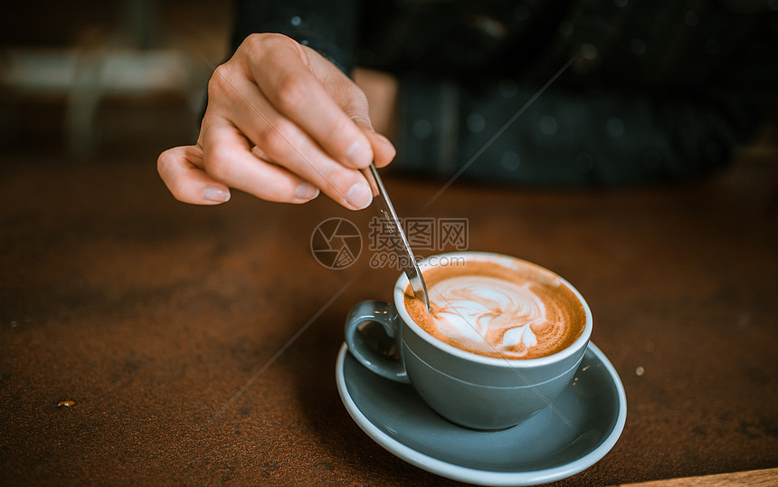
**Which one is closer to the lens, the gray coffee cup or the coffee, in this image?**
The gray coffee cup.

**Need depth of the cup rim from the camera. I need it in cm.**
Roughly 26.4 centimeters.

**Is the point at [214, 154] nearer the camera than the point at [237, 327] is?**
Yes.

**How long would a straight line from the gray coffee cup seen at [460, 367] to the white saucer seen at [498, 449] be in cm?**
Roughly 4.7 centimeters.

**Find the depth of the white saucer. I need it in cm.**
Roughly 28.4 centimeters.

